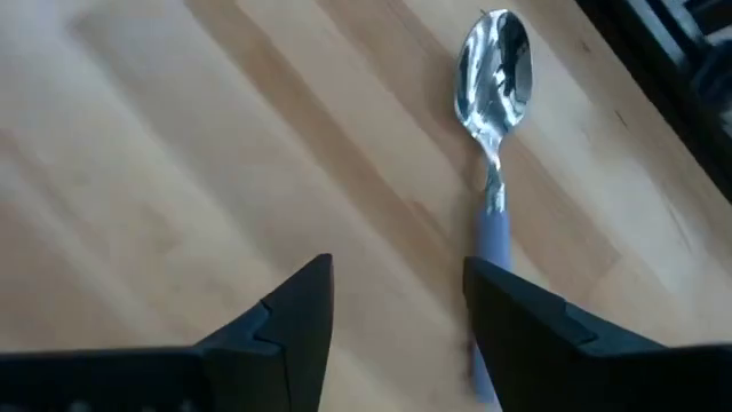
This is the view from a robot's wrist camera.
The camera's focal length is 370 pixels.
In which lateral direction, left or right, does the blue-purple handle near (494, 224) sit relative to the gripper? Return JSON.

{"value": "right"}

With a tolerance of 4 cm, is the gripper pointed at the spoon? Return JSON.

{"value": false}

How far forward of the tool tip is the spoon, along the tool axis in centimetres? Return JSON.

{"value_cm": 7.8}

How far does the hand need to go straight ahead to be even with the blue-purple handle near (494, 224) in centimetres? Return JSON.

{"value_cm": 5.6}

